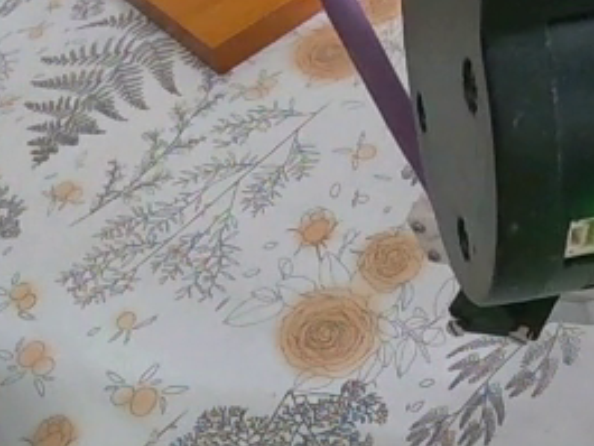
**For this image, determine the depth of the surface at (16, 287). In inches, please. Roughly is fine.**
16

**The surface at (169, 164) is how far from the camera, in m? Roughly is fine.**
0.43

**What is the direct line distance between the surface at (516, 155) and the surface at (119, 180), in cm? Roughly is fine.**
35

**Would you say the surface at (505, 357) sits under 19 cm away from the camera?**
No

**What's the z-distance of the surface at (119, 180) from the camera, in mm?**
431

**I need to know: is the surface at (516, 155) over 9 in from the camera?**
No

